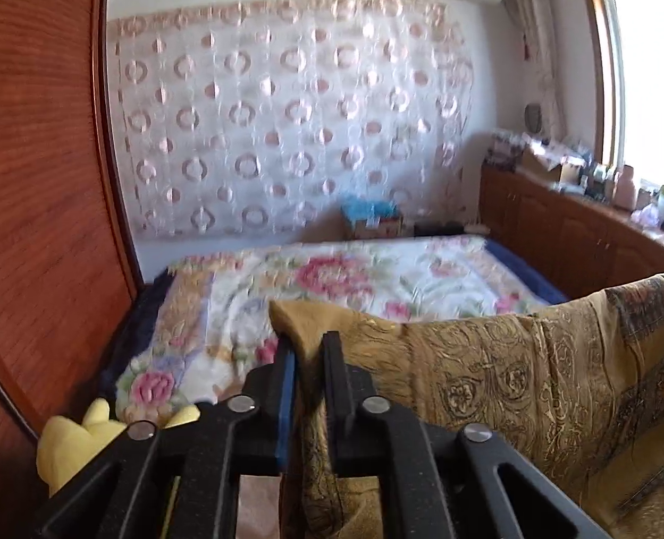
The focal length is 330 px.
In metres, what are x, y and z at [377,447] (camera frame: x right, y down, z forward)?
(0.011, 0.041, 0.068)

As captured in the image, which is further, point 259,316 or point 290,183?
point 290,183

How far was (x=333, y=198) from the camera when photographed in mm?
1927

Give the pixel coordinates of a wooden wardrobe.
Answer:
(10,170)

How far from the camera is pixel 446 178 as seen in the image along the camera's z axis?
1966 millimetres

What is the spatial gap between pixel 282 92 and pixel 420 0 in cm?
107.6

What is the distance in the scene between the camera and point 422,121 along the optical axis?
1790 millimetres

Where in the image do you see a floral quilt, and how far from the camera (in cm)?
[345,288], 106.8 cm

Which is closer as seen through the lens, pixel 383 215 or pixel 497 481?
pixel 497 481

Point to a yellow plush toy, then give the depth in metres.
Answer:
[73,436], 0.274 metres

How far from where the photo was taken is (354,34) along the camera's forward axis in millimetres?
1523

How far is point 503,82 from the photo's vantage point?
176.3 centimetres

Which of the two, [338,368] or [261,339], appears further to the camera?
[261,339]

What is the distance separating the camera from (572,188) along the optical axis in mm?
1355

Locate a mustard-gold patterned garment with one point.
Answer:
(557,383)

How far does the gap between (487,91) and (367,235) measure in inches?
51.43

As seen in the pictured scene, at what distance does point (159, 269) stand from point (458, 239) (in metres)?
1.751

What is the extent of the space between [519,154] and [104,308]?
2123 mm

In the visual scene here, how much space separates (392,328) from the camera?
0.573ft

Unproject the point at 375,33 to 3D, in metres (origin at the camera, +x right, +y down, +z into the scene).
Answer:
(0.273, -1.358, 1.531)

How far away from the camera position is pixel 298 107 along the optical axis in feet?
5.466
